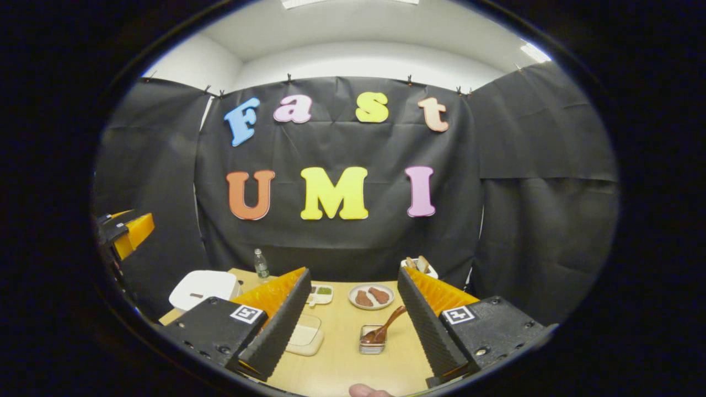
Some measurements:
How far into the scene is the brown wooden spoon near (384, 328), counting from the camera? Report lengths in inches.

14.3 in.

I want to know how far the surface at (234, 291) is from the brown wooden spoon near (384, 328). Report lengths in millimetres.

489 mm.

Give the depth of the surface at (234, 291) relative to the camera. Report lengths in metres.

0.412 m.

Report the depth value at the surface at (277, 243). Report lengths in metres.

0.870 m.

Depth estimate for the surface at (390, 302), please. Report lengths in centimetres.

61.6 cm.

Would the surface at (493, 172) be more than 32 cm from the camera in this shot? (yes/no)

Yes.

